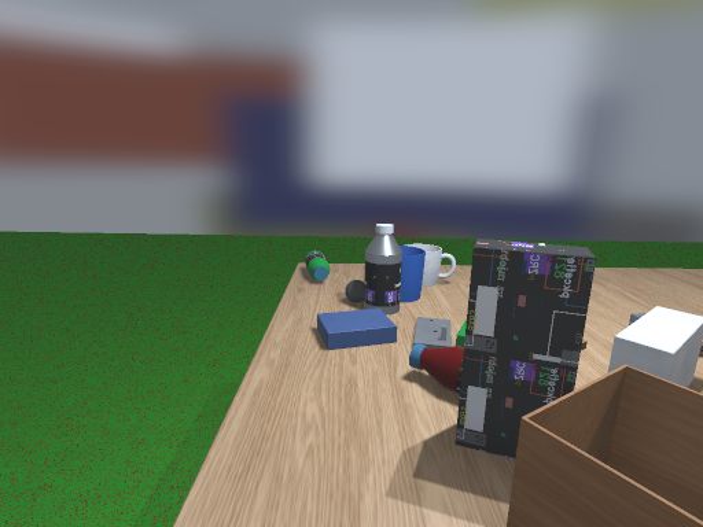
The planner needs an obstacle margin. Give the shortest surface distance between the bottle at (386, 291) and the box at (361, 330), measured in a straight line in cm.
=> 3.6 cm
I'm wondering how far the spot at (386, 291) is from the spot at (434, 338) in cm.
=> 13.4 cm
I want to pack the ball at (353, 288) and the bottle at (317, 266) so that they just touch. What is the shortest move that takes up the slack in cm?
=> 9.9 cm
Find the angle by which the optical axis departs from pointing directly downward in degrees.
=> 75°
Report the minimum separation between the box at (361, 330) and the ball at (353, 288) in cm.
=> 8.3 cm
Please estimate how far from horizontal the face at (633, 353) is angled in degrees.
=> 90°
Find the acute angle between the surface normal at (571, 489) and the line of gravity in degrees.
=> 90°
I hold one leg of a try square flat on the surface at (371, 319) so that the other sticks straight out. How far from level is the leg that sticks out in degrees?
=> 90°
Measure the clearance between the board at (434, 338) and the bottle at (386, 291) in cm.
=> 5.1 cm
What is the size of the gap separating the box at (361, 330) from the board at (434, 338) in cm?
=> 2.5 cm
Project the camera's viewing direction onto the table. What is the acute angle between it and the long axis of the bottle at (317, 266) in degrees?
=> 11°
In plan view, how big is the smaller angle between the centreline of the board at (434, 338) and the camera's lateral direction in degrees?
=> 78°
